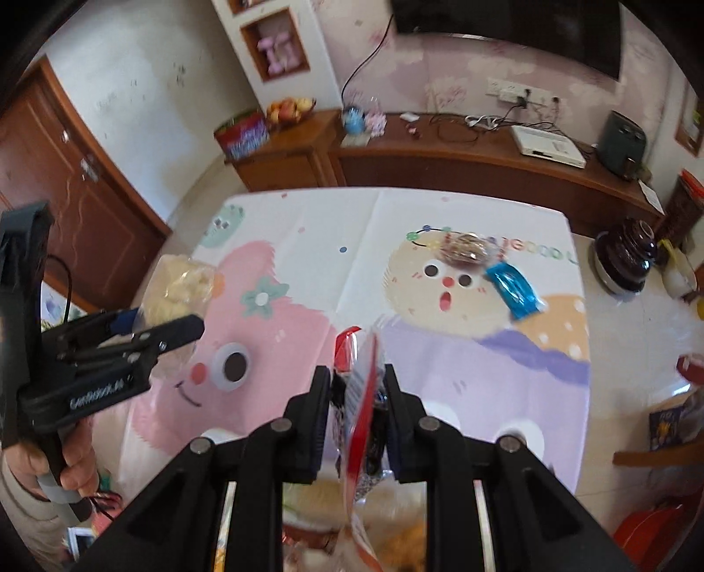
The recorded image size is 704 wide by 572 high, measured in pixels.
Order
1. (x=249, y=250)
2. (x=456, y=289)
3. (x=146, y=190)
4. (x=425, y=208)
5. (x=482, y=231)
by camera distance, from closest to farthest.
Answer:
(x=456, y=289)
(x=482, y=231)
(x=425, y=208)
(x=249, y=250)
(x=146, y=190)

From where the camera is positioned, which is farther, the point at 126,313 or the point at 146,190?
the point at 146,190

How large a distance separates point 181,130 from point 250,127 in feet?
4.52

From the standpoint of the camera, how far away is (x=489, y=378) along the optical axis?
251 mm

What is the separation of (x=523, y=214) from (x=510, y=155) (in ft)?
2.55

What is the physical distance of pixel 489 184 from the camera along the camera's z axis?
972 millimetres

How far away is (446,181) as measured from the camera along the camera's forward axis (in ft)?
3.42

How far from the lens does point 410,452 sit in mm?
69

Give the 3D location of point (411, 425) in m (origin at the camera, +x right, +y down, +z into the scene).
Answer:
(0.019, 0.039, 0.078)

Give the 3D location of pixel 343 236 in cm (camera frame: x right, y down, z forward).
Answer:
(-1.4, -9.6, 38.5)

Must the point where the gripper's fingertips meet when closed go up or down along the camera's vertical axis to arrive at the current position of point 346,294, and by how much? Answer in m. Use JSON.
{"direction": "up", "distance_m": 0.047}

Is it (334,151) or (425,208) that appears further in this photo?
(334,151)

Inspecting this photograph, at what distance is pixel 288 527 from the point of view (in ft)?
0.64

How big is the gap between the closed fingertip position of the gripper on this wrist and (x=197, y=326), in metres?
0.11

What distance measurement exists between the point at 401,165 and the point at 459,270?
2.986 ft

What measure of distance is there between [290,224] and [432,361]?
12.25 inches

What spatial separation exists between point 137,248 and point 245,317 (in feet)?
6.70

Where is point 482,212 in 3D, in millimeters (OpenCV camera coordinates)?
(194, -135, 353)

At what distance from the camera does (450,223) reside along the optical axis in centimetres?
35.5

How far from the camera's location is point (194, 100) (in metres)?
1.53

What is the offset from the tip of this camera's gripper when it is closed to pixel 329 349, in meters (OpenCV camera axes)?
(-0.029, 0.018, 0.181)

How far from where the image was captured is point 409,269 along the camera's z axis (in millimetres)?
335

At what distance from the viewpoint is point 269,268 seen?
1.287ft

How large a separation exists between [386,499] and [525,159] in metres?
1.19

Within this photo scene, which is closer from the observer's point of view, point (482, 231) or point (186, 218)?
point (482, 231)

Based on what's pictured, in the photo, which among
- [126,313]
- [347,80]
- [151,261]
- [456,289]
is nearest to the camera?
[126,313]

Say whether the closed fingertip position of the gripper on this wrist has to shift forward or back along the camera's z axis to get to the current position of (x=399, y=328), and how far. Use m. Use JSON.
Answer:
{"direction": "forward", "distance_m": 0.173}
